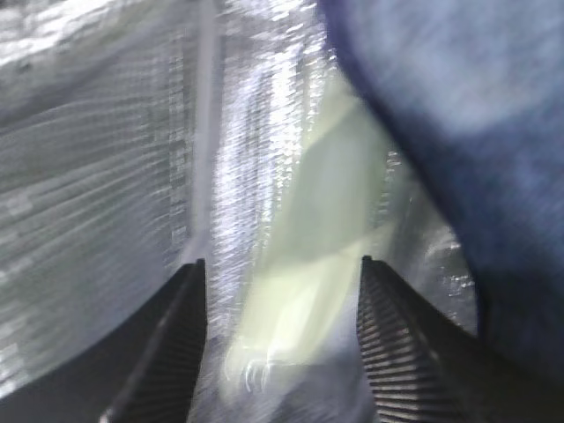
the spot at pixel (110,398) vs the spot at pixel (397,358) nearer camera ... The spot at pixel (110,398)
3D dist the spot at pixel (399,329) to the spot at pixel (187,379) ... 49mm
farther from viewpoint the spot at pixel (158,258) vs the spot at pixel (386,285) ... The spot at pixel (158,258)
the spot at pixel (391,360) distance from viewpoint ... 90mm
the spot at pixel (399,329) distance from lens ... 85mm
